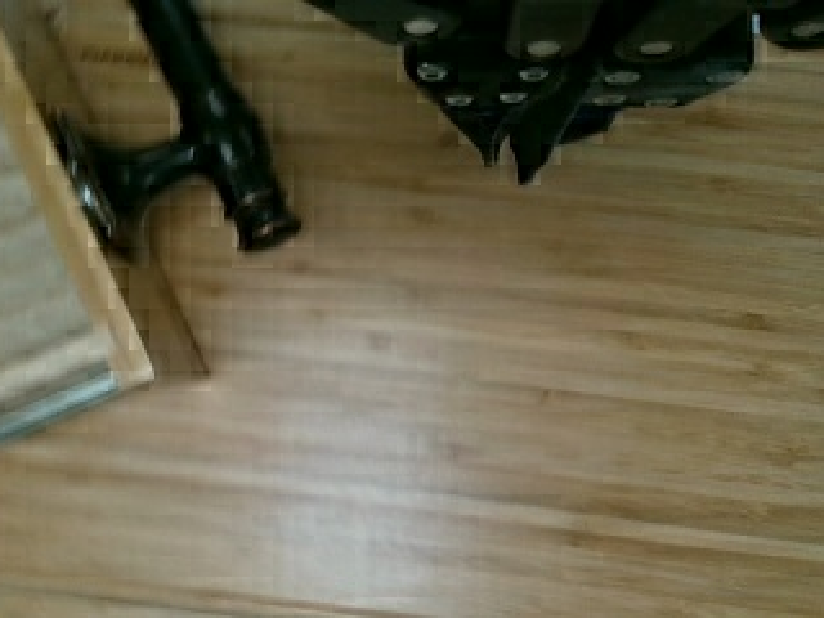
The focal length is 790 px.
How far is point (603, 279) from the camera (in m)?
0.349
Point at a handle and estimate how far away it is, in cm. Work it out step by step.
Position in the image: (212, 117)
Endpoints: (74, 178), (249, 103)
Apparent span = sqrt((249 - 74)^2 + (178 - 103)^2) = 190 px
Actual span: about 6.8 cm
Distance = focal length * actual span / apparent span = 790 * 6.8 / 190 = 28.3 cm
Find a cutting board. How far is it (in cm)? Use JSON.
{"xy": [518, 426], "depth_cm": 34.2}
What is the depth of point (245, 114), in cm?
28.5
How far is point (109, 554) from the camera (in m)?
0.337
